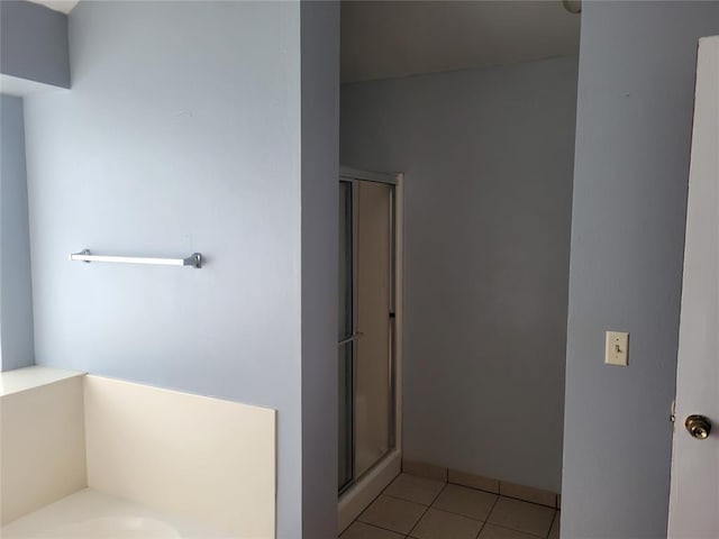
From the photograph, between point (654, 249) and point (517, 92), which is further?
point (517, 92)

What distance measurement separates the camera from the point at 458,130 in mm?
2863

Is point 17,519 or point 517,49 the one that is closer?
point 17,519

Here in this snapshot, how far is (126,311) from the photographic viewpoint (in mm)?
2125

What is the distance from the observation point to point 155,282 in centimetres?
204

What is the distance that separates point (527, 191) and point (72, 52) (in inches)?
82.8

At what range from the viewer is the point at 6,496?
6.59 ft

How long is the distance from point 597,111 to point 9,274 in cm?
232

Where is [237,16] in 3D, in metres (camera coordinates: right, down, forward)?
(-0.41, -0.84, 1.82)

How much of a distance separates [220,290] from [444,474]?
1.81 m

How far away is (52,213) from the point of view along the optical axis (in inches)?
90.3

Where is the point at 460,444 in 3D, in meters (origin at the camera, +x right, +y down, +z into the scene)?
(0.55, 0.95, 2.98)

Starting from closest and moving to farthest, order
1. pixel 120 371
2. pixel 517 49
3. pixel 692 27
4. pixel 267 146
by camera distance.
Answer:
1. pixel 692 27
2. pixel 267 146
3. pixel 120 371
4. pixel 517 49

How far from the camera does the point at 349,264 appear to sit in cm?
262

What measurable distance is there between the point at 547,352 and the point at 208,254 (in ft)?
5.67

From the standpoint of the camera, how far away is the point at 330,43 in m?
1.89

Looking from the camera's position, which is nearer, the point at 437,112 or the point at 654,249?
the point at 654,249

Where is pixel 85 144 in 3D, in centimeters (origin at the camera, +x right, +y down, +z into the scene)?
(-109, -50, 218)

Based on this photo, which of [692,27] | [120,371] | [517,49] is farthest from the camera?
[517,49]

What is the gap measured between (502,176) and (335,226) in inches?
46.6

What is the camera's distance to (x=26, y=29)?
204 centimetres

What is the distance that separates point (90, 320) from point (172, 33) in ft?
3.83

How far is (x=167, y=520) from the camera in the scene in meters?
2.03
